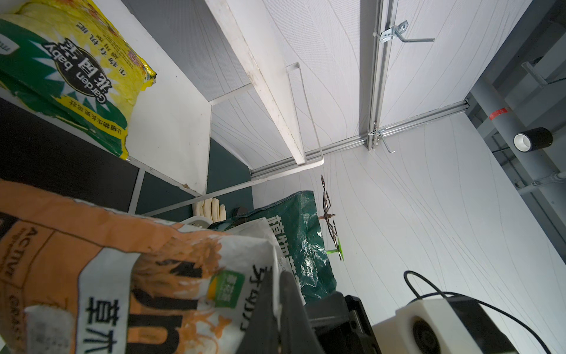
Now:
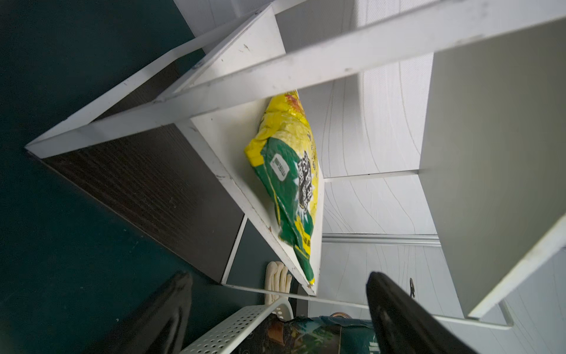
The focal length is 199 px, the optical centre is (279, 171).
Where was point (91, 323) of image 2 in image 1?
out of view
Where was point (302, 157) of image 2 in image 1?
[56, 42]
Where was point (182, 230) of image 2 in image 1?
[48, 178]
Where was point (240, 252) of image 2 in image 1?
[149, 192]
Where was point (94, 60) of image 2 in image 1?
out of view
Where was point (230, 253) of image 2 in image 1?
[133, 193]
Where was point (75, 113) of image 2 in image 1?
out of view
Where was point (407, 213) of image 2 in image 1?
[319, 125]
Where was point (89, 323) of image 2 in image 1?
out of view
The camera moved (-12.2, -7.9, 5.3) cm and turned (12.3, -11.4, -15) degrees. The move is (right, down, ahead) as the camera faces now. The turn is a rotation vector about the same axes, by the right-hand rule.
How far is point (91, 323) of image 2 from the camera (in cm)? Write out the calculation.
In image 1: out of view, so can't triangulate
Depth ≈ 18.6 cm
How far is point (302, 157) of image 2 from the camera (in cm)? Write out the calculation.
In image 1: (56, 42)
Lens distortion: small, but non-square pixels can throw off triangulation
Depth ≈ 13.9 cm
